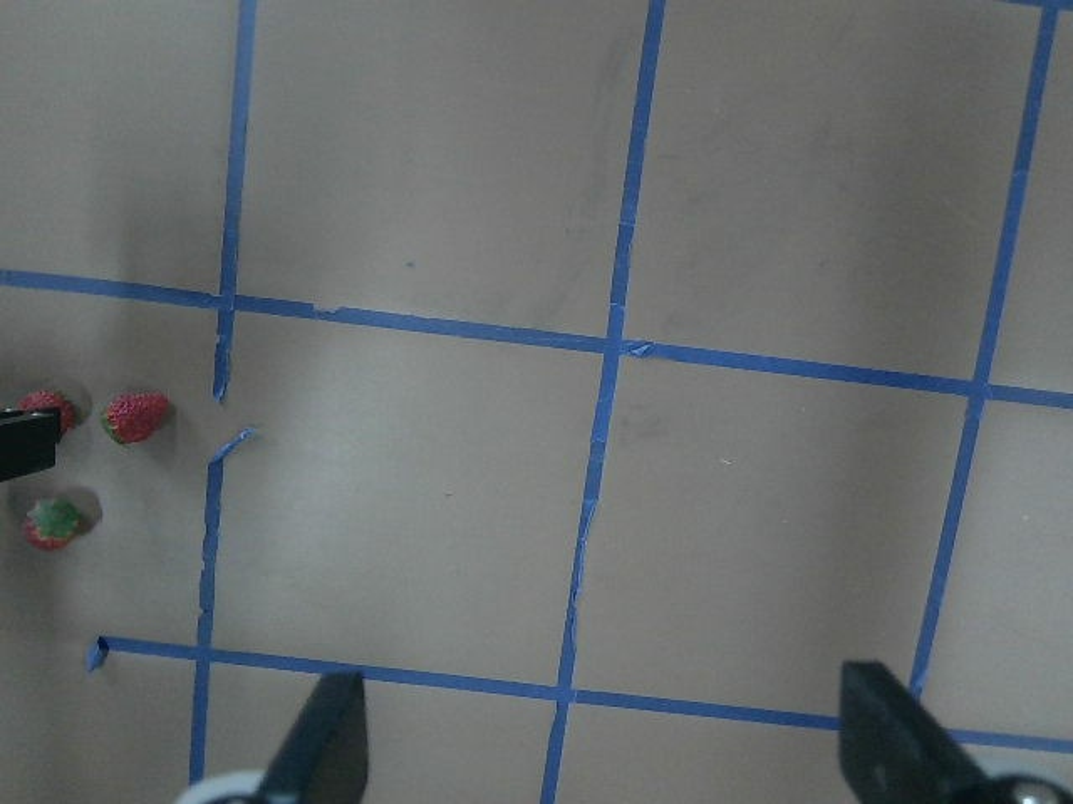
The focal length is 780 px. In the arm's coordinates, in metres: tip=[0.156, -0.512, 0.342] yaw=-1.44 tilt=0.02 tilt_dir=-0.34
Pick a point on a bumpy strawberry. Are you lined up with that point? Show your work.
Bumpy strawberry: at (131, 417)
Where the gripper would land: (558, 450)
Gap right in the image ≈ -0.258 m
Gap up in the image ≈ 0.031 m
Image right, in the arm's axes = (cos(yaw), sin(yaw)) = (cos(-1.44), sin(-1.44)) = (0.130, -0.991)
Image up, in the arm's axes = (-sin(yaw), cos(yaw)) = (0.991, 0.130)
Move = gap right × image right + gap up × image up = -0.258 × (0.130, -0.991) + 0.031 × (0.991, 0.130) = (-0.003, 0.260) m
Goal = tip + move = (0.156, -0.512) + (-0.003, 0.260) = (0.153, -0.252) m
Length of the move = √((-0.003)² + 0.260²) = 0.260 m
Lined up (within 0.02 m)? 0.260 ≥ 0.02, so no
